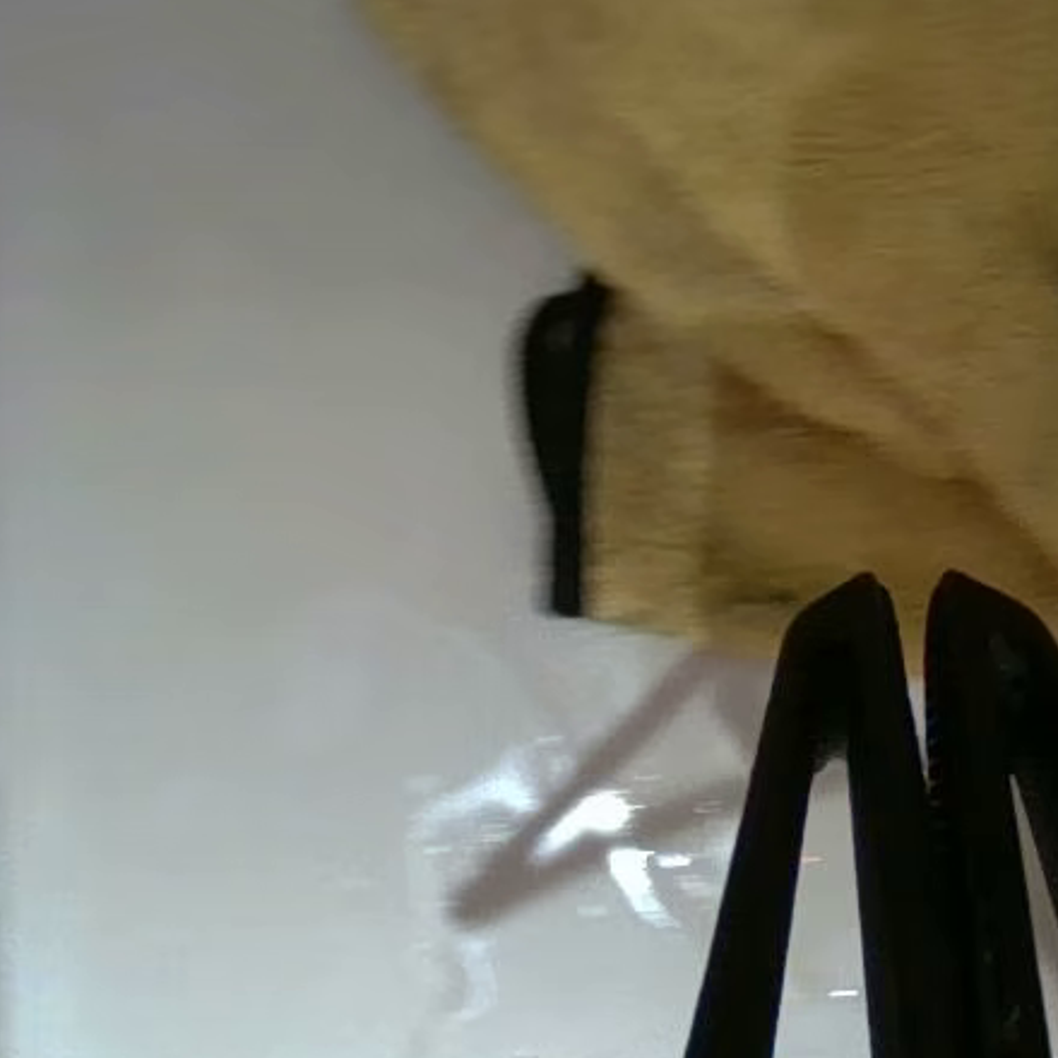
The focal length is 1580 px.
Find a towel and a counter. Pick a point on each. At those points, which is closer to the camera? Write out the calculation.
Towel: at (818, 222), depth ≈ 25.5 cm
Counter: at (241, 775), depth ≈ 31.6 cm
Depths: 25.5 < 31.6
Closer to the camera: towel
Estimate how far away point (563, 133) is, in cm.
26.2
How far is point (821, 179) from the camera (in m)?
0.253
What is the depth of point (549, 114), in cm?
26.1
